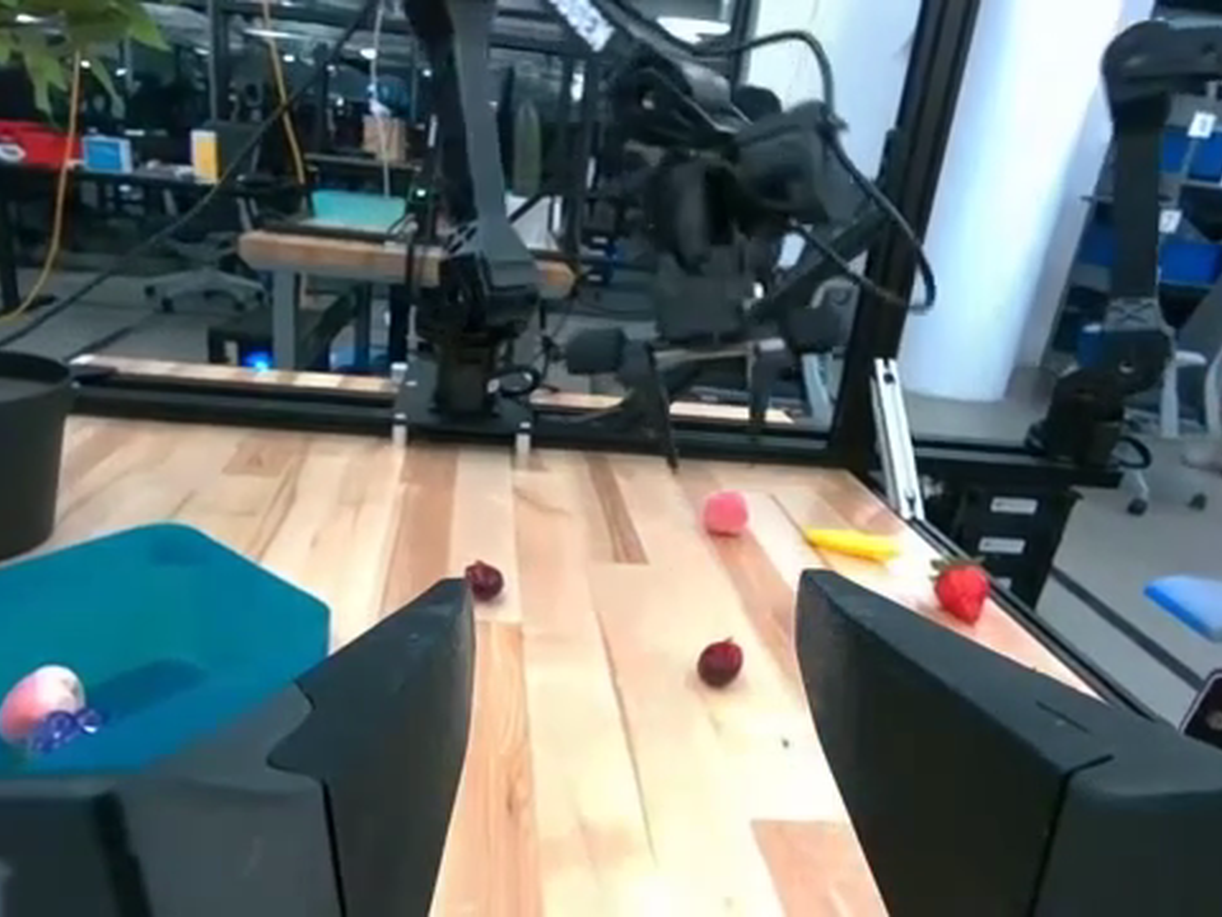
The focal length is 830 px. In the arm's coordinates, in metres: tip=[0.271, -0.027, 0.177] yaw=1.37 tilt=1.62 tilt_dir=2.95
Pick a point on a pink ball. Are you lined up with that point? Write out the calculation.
Pink ball: at (47, 691)
Spot straight below the gripper: below the image
Gap right in the image ~ -0.198 m
Gap up in the image ~ 0.185 m
Image right, in the arm's axes = (cos(yaw), sin(yaw)) = (cos(1.37), sin(1.37)) = (0.199, 0.980)
Image up, in the arm's axes = (-sin(yaw), cos(yaw)) = (-0.980, 0.199)
Move = gap right * image right + gap up * image up = -0.198 * (0.199, 0.980) + 0.185 * (-0.980, 0.199) = (-0.221, -0.157) m
New position = tip + move = (0.271, -0.027) + (-0.221, -0.157) = (0.050, -0.184) m
Length of the move = sqrt((-0.221)**2 + (-0.157)**2) = 0.271 m
Lined up (within 0.02 m)? 0.271 >= 0.02, so no
